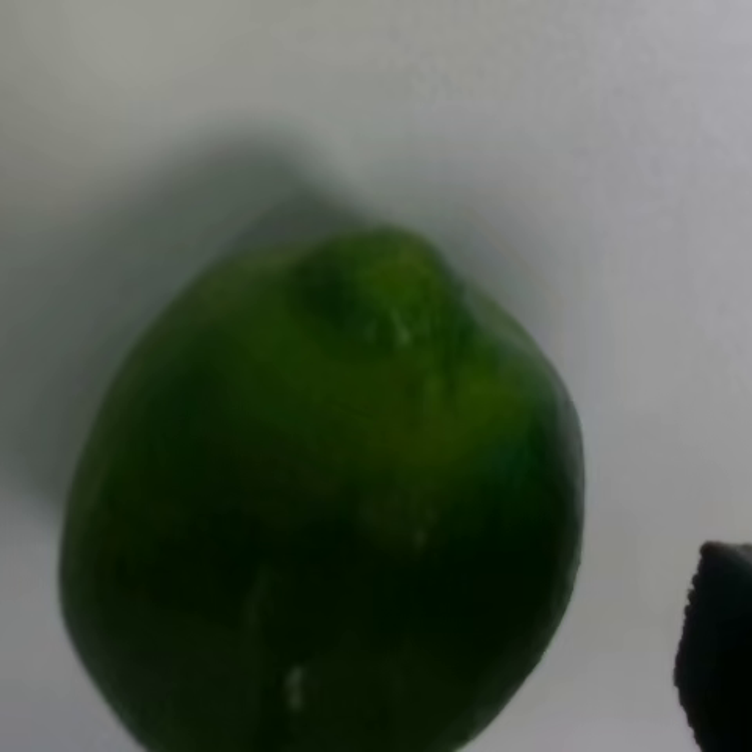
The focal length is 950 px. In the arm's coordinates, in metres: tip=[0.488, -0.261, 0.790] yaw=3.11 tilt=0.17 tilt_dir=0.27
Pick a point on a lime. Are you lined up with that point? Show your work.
Lime: pixel (323, 536)
Where the gripper would land: (295, 614)
Gap right in the image ≈ 0.004 m
Gap up in the image ≈ 0.021 m
Image right, in the arm's axes = (cos(yaw), sin(yaw)) = (cos(3.11), sin(3.11)) = (-1.000, 0.032)
Image up, in the arm's axes = (-sin(yaw), cos(yaw)) = (-0.032, -1.000)
Move = gap right · image right + gap up · image up = 0.004 · (-1.000, 0.032) + 0.021 · (-0.032, -1.000) = (-0.005, -0.021) m
New position = tip + move = (0.488, -0.261) + (-0.005, -0.021) = (0.483, -0.282) m
Distance to move = √((-0.005)² + (-0.021)²) = 0.022 m
Lined up (within 0.02 m)? 0.022 ≥ 0.02, so no
